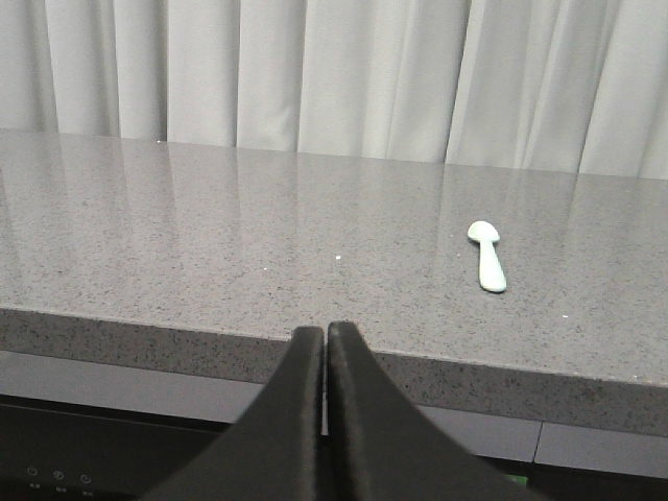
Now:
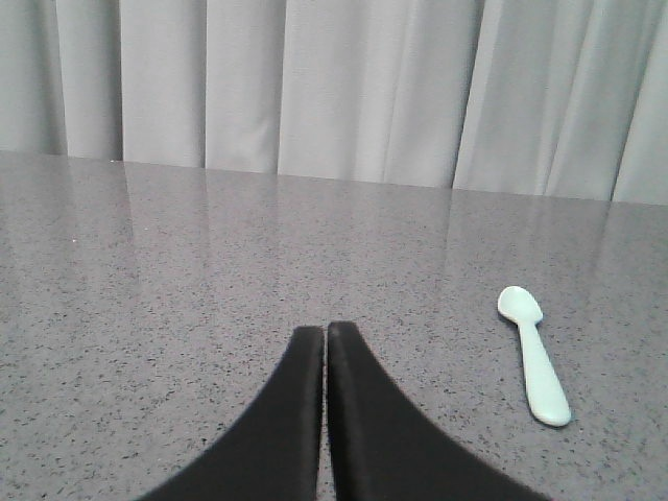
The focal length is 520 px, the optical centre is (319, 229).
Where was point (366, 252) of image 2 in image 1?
[372, 203]
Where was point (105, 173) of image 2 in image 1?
[157, 150]
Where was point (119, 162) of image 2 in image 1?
[164, 142]
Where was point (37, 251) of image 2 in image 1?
[123, 199]
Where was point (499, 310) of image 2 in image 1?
[468, 236]
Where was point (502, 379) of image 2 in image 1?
[464, 271]
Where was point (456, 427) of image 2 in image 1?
[430, 291]
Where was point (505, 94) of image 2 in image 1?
[488, 84]
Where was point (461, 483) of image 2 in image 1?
on the gripper
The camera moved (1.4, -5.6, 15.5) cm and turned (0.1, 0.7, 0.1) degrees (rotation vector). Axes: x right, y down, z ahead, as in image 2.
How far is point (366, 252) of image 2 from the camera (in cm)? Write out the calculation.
In image 1: (372, 203)
Lens distortion: small
Corrected for the turn = (372, 203) rotated by (-0.1, -0.7, -0.1) degrees = (366, 204)
Parallax in y = 204 − 252 = -48 px
Pixels from centre = 204 − 229 = -25 px
Depth = (focal length × move down − pixels from centre × move ahead) / parallax = (520 × (-5.6) − (-25) × 15.5) / (-48) = (-2912 − (-387.5)) / (-48) = -2524.5 / (-48) = 52.6 cm
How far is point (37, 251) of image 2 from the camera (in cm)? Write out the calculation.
In image 1: (123, 199)
Lens distortion: small
Corrected for the turn = (123, 199) rotated by (-0.1, -0.7, -0.1) degrees = (116, 200)
Parallax in x = 116 − 37 = 79 px
Pixels from centre = 116 − 319 = -203 px
Depth = (focal length × move right − pixels from centre × move ahead) / parallax = (520 × 1.4 − (-203) × 15.5) / 79 = (728 − (-3146.5)) / 79 = 3874.5 / 79 = 49.0 cm
